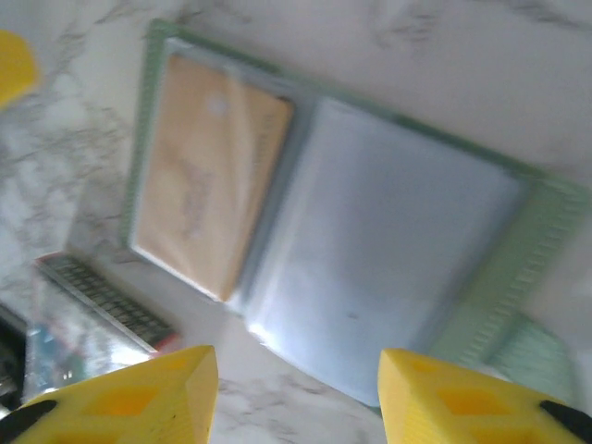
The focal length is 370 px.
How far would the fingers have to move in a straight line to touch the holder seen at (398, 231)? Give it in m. 0.057
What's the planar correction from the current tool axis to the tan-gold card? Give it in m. left 0.038, up 0.026
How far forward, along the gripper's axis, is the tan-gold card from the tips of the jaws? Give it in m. 0.078
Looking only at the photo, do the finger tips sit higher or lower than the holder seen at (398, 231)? lower
